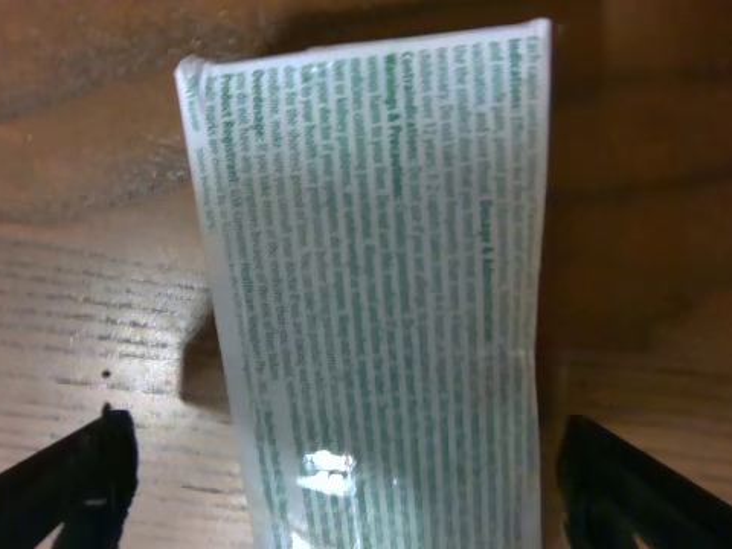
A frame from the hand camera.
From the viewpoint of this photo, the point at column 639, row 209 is 9.3 cm away.
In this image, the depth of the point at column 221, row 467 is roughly 11.3 cm.
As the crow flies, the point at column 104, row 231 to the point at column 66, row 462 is 4.7 cm.
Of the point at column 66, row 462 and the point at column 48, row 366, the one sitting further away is the point at column 48, row 366.
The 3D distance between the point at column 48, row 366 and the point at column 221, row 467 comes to 4.5 cm.
